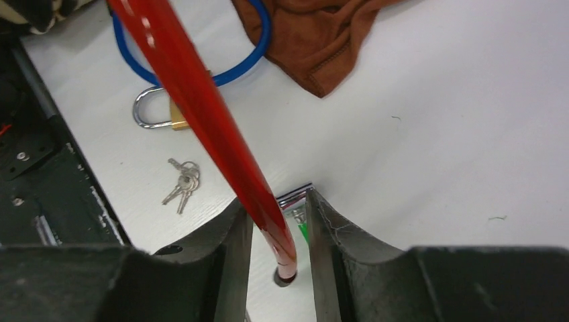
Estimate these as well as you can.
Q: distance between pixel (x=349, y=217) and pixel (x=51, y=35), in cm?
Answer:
approximately 46.7 cm
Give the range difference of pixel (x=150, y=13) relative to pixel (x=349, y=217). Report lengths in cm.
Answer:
approximately -23.5 cm
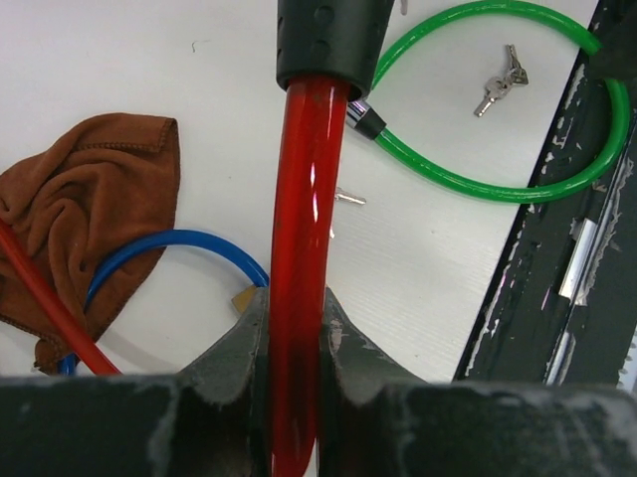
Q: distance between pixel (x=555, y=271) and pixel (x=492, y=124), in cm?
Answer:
approximately 13.4 cm
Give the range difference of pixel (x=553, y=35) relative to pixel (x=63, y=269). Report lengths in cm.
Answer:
approximately 9.2 cm
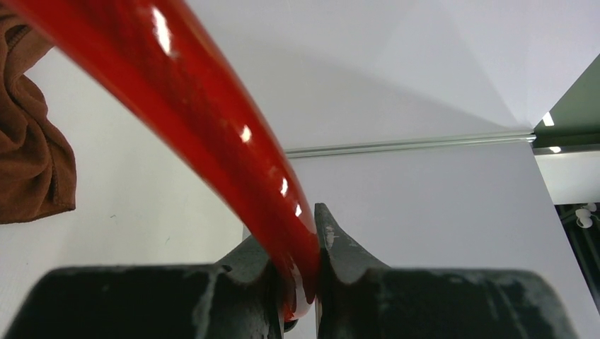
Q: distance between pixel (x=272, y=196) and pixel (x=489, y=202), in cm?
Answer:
approximately 102.9 cm
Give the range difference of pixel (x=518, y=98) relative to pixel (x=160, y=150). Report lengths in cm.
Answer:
approximately 30.9 cm
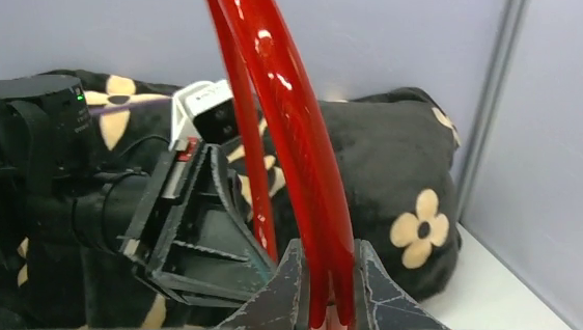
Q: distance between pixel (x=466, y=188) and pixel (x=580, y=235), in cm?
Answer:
approximately 27.1 cm
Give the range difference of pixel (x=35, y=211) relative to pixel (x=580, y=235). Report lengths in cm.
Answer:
approximately -31.2 cm
